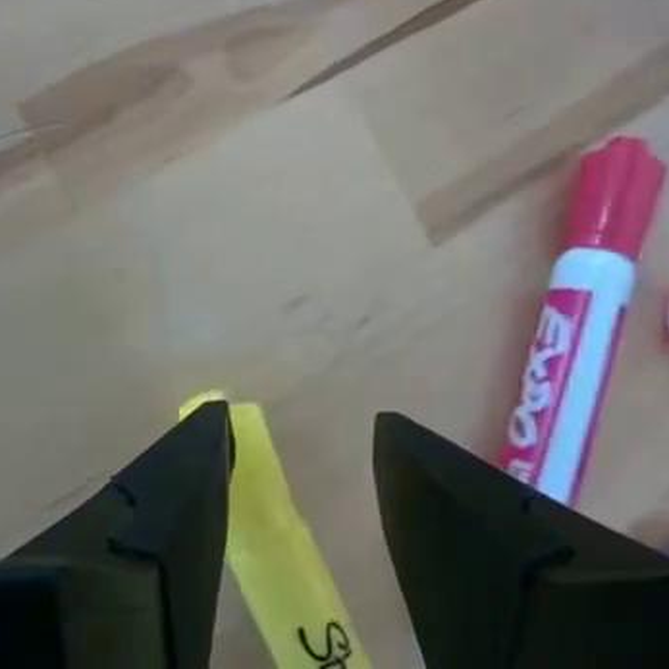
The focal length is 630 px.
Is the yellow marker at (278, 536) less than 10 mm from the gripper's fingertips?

no

